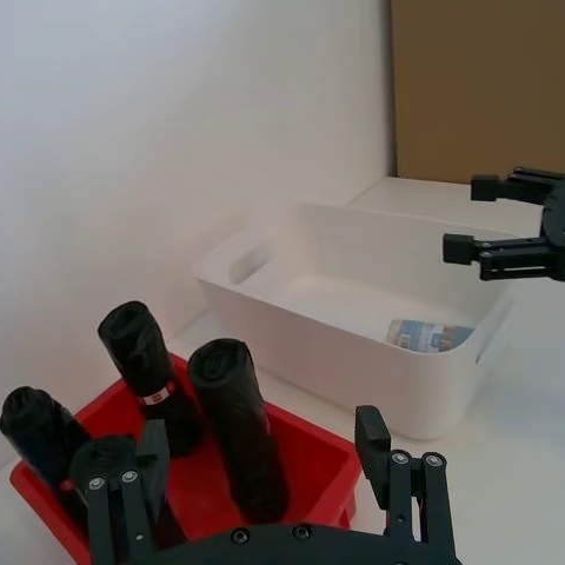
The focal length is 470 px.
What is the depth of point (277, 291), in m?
0.612
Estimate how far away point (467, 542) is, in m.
0.324
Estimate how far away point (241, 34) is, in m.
0.571
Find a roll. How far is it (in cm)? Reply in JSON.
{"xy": [220, 370], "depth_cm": 29.6}
